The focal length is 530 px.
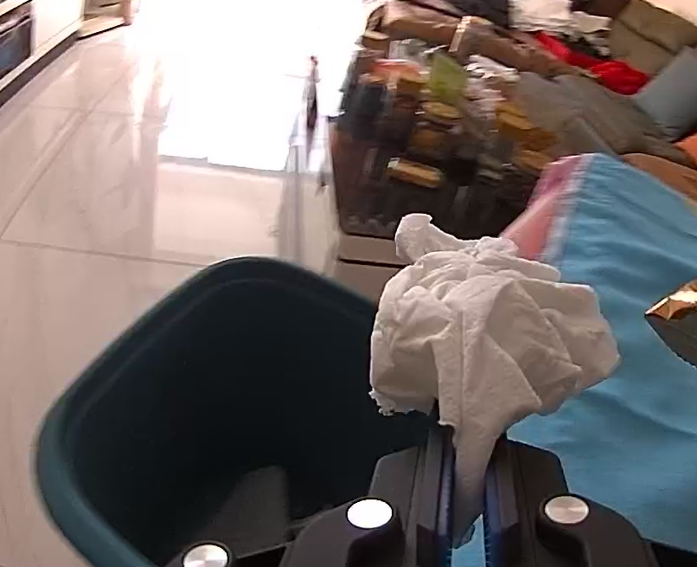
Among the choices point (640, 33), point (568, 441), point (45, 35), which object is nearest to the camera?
point (568, 441)

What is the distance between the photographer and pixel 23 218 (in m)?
1.272

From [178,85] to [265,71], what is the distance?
506mm

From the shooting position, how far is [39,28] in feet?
5.597

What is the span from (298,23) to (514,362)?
3.545 m

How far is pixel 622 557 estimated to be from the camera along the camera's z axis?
0.060 m

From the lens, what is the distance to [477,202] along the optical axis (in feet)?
3.444

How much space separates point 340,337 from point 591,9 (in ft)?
11.336

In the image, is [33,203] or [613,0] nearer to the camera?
[33,203]

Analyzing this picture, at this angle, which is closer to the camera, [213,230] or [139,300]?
[139,300]

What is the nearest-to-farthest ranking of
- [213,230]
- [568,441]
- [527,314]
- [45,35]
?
[527,314]
[568,441]
[213,230]
[45,35]

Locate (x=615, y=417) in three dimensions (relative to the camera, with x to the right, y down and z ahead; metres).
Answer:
(0.111, 0.058, 0.201)

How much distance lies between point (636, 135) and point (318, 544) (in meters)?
2.087

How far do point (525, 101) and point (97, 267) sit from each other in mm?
1086

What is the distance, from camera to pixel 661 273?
1.004 ft

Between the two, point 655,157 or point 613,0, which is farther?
point 613,0

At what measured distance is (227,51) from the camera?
8.467 feet

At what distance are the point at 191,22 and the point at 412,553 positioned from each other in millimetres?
3385

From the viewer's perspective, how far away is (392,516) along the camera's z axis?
7.5 centimetres

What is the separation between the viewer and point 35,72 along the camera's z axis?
186.8cm

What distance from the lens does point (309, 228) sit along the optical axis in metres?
1.537

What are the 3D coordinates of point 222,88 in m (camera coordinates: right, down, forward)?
(-0.578, -0.830, 2.184)

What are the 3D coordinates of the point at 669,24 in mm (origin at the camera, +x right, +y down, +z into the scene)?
(1661, -1421, 2243)
